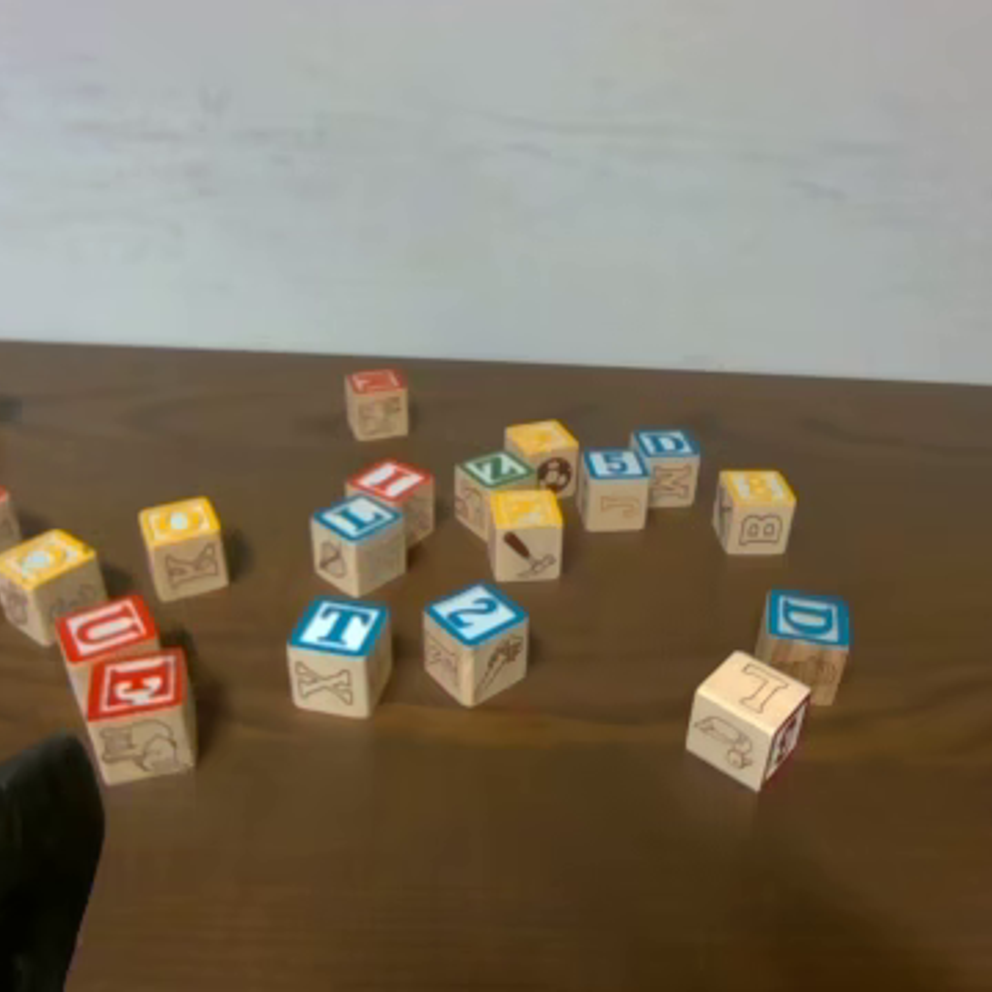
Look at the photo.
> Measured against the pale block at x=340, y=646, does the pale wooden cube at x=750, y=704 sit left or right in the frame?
right
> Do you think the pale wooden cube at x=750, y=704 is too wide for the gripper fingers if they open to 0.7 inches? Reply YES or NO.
YES
